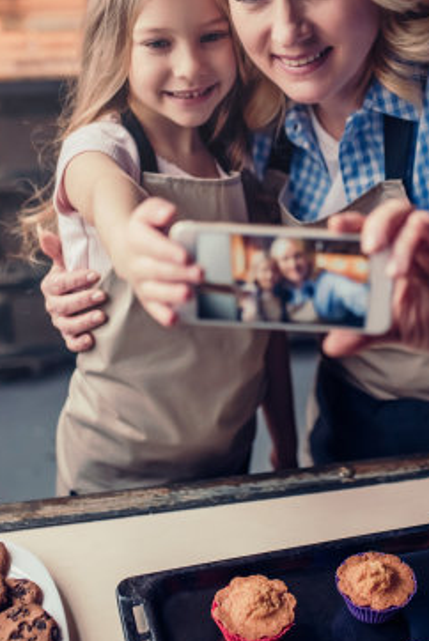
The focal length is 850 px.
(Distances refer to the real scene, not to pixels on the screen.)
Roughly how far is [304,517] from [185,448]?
244 millimetres

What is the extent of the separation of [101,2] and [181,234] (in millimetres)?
506

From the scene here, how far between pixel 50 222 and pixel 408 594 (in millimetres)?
749

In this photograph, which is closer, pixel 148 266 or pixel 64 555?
pixel 148 266

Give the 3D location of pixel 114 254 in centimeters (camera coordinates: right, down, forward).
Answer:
(-11, -8, 97)

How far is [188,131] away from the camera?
45.2 inches

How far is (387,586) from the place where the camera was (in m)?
0.90

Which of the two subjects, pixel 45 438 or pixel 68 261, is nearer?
pixel 68 261

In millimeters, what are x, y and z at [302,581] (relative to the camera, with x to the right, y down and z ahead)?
(98, 289, 958)

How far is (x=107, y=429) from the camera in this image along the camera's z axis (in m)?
1.23

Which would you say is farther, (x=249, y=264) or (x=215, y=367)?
(x=215, y=367)

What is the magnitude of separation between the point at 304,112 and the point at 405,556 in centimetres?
60

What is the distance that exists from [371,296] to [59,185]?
556 mm

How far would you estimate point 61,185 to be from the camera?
1143 mm

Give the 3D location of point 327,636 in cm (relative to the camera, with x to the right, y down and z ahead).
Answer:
(12, 33, 90)

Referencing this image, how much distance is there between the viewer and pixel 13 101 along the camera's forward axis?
2368 mm

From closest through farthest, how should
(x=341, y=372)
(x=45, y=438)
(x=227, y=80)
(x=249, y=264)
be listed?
(x=249, y=264)
(x=227, y=80)
(x=341, y=372)
(x=45, y=438)

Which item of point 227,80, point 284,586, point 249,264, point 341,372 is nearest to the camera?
point 249,264

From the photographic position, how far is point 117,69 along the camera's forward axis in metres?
1.10

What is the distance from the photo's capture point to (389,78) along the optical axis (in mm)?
1097

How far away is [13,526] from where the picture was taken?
104 cm

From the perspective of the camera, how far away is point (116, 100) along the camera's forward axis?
1.13m

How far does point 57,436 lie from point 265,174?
520 millimetres
